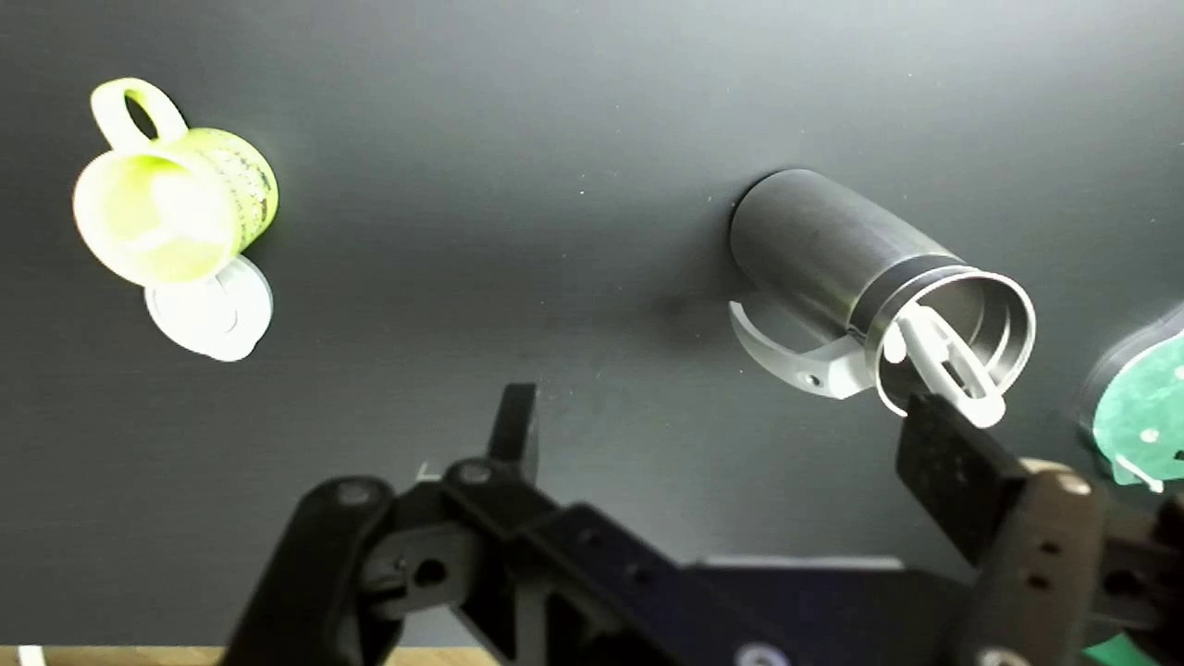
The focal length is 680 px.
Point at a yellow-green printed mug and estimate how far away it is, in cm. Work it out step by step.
Position in the image: (174, 195)
Endpoints: (114, 271), (199, 128)
Span in the image = √((199 - 114)² + (271 - 128)²) = 166 px
True span ≈ 10.7 cm
Distance from the camera = focal length × true span / span in the image = 680 × 10.7 / 166 = 43.8 cm
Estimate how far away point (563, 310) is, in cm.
55.8
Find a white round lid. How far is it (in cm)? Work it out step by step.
Position in the image: (211, 315)
Endpoints: (165, 333), (271, 296)
Span in the image = √((271 - 165)² + (333 - 296)²) = 112 px
True span ≈ 8.3 cm
Distance from the camera = focal length × true span / span in the image = 680 × 8.3 / 112 = 50.4 cm
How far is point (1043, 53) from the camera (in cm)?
51.8
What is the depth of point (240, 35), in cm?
45.0
